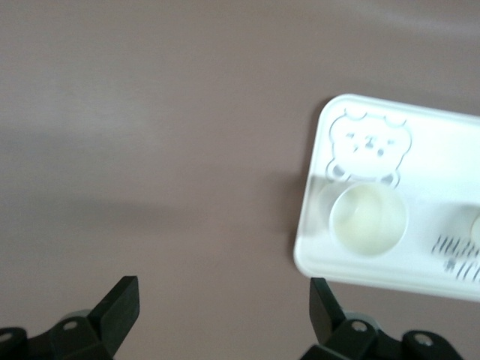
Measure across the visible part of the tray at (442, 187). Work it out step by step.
Physical span ≈ 22.8 cm
Edge pixels: (385, 287), (411, 106)
Apparent span = √((411 − 385)² + (287 − 106)²) = 183 px
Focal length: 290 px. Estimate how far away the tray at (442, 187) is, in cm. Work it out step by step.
Distance = focal length × physical span ÷ apparent span = 290 × 22.8 ÷ 183 = 36.1 cm
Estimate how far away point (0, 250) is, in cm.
34.8
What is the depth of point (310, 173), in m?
0.35
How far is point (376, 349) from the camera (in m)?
0.10
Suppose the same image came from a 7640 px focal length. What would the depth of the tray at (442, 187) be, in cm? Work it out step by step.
Distance = focal length × physical span ÷ apparent span = 7640 × 22.8 ÷ 183 = 951.9 cm
